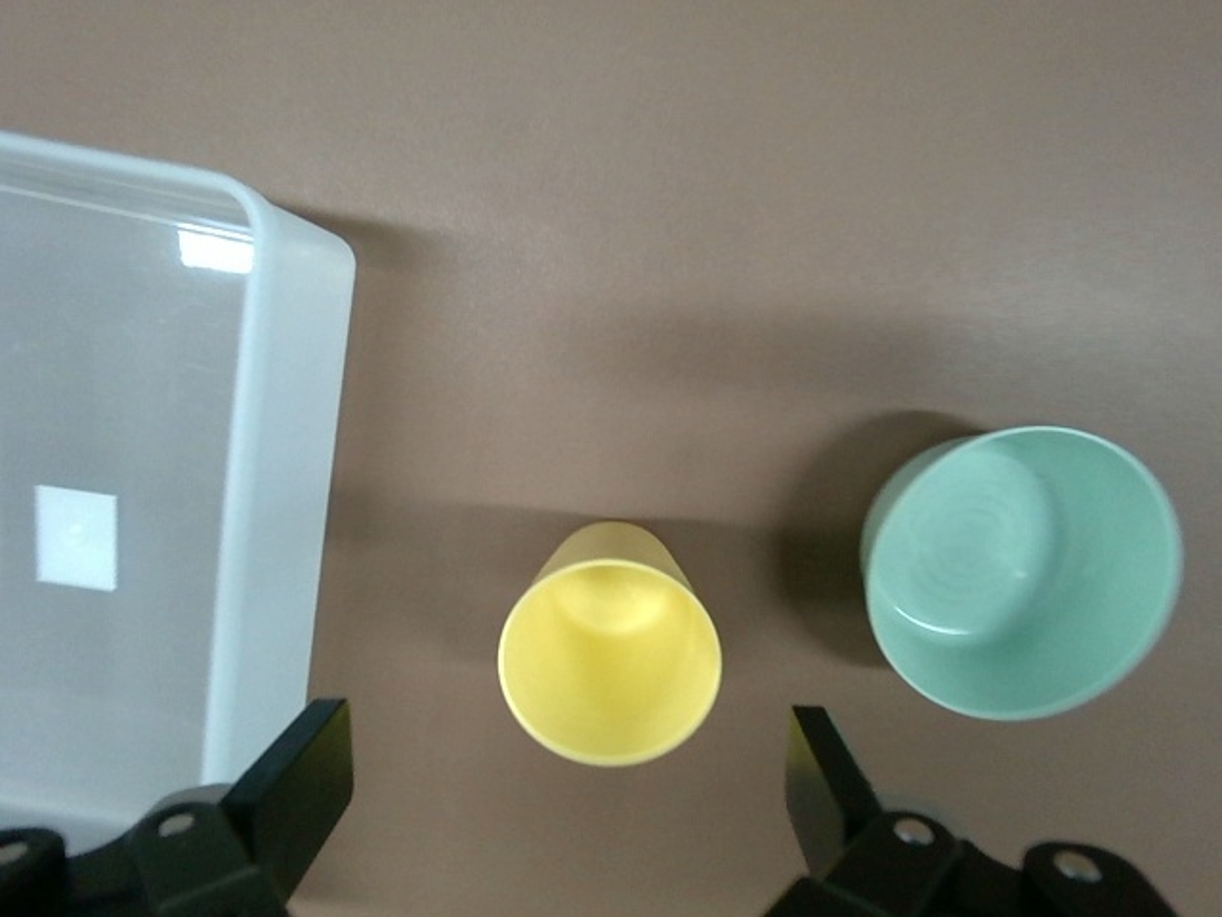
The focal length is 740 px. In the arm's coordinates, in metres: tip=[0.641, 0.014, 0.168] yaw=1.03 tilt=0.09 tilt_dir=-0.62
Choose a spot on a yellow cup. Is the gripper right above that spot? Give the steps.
Yellow cup: at (608, 660)
Where the gripper would land: (596, 540)
Gap right in the picture ≈ 0.005 m
Gap up in the picture ≈ -0.051 m
Picture right, in the arm's axes = (cos(yaw), sin(yaw)) = (cos(1.03), sin(1.03)) = (0.515, 0.857)
Picture up, in the arm's axes = (-sin(yaw), cos(yaw)) = (-0.857, 0.515)
Move = gap right × picture right + gap up × picture up = 0.005 × (0.515, 0.857) + (-0.051) × (-0.857, 0.515) = (0.046, -0.022) m
Target = tip + move = (0.641, 0.014) + (0.046, -0.022) = (0.687, -0.008) m
Length of the move = √(0.046² + (-0.022)²) = 0.051 m
Lined up (within 0.02 m)? 0.051 ≥ 0.02, so no
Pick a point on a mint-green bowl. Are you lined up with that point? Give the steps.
Mint-green bowl: at (1024, 553)
Where the gripper would land: (596, 540)
Gap right in the picture ≈ 0.192 m
Gap up in the picture ≈ -0.009 m
Picture right, in the arm's axes = (cos(yaw), sin(yaw)) = (cos(1.03), sin(1.03)) = (0.515, 0.857)
Picture up, in the arm's axes = (-sin(yaw), cos(yaw)) = (-0.857, 0.515)
Move = gap right × picture right + gap up × picture up = 0.192 × (0.515, 0.857) + (-0.009) × (-0.857, 0.515) = (0.107, 0.160) m
Target = tip + move = (0.641, 0.014) + (0.107, 0.160) = (0.748, 0.174) m
Length of the move = √(0.107² + 0.160²) = 0.192 m
Lined up (within 0.02 m)? 0.192 ≥ 0.02, so no
